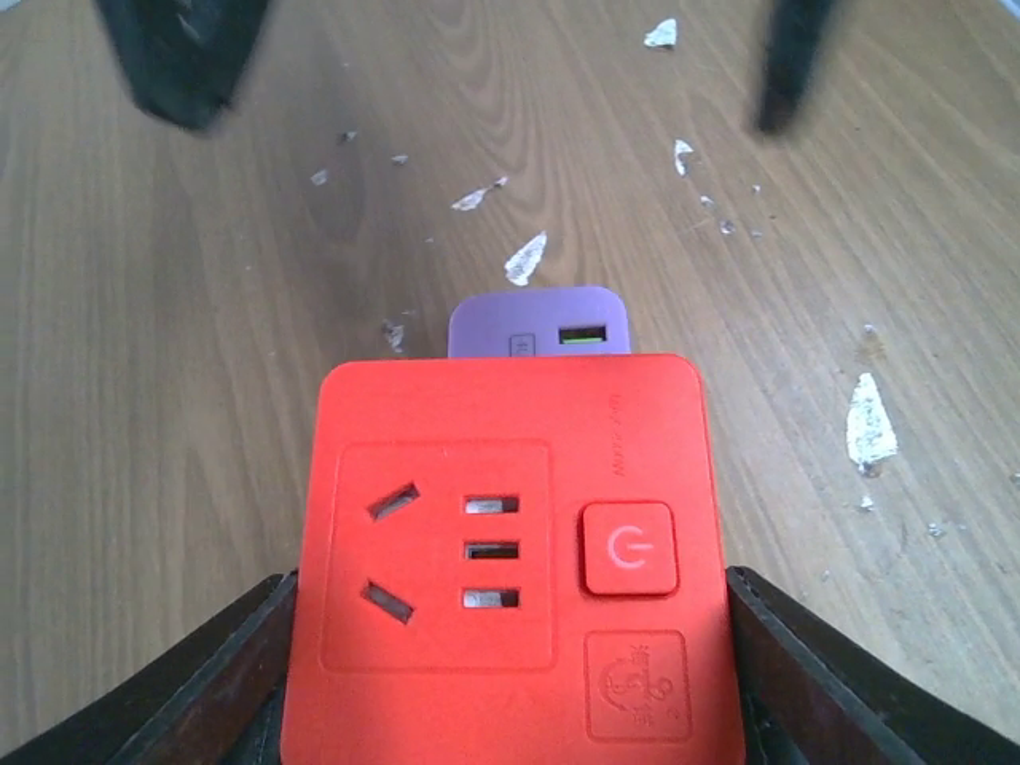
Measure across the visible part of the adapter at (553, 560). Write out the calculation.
Actual size ≈ 5.8 cm
Endpoints: (302, 560), (722, 560)
Size in the image = 722 − 302 = 420 px
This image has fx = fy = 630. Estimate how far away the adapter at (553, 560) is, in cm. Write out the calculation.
Distance from the camera = focal length × actual size / size in the image = 630 × 5.8 / 420 = 8.7 cm
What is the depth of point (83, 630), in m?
0.180
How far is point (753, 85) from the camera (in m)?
0.236
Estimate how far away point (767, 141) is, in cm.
22.5
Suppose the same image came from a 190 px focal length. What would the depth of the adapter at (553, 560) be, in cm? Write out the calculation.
Distance from the camera = focal length × actual size / size in the image = 190 × 5.8 / 420 = 2.6 cm
